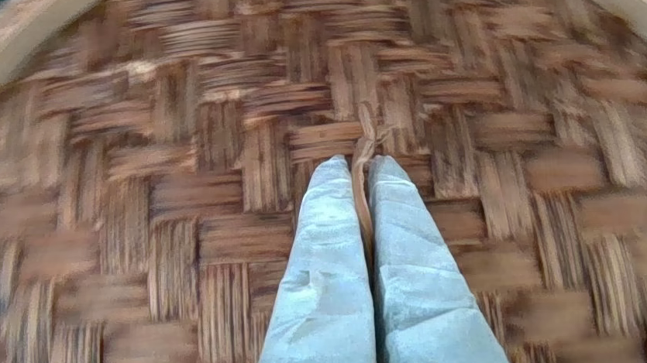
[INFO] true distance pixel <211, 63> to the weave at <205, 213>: 5.2 centimeters.
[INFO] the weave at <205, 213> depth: 15.2 centimeters.
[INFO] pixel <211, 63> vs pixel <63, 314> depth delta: 2.2 centimeters.
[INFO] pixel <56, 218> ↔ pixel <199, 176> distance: 4.6 centimeters.
